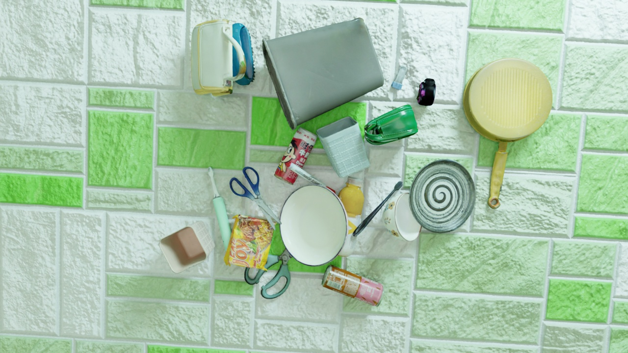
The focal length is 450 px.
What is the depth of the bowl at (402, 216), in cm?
107.2
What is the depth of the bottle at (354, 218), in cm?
108.1
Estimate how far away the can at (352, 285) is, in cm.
110.2
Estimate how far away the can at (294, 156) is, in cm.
107.7
